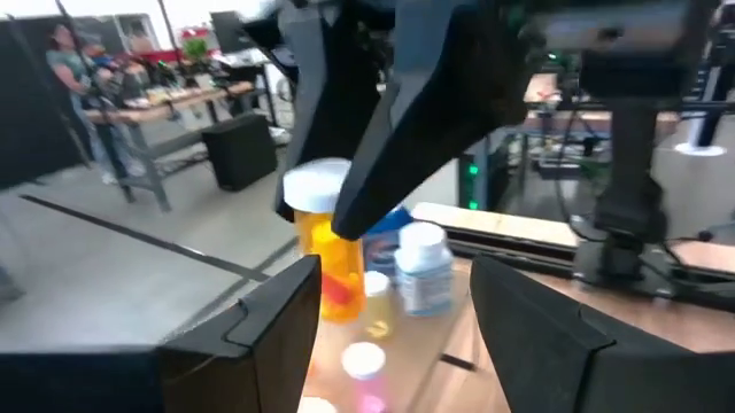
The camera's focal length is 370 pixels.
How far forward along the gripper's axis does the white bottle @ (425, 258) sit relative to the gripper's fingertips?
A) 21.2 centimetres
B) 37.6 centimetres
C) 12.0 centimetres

A

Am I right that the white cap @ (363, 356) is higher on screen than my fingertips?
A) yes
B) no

B

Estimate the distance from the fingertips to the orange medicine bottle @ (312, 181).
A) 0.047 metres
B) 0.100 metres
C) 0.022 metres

A

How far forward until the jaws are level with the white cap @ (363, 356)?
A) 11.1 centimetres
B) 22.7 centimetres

A

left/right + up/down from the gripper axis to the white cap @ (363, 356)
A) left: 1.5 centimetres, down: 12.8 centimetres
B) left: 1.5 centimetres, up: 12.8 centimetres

A

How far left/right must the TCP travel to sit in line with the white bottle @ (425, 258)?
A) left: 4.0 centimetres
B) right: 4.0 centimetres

B

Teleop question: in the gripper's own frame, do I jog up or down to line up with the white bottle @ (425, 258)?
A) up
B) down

B

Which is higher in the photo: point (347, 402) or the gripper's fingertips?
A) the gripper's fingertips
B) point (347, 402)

A

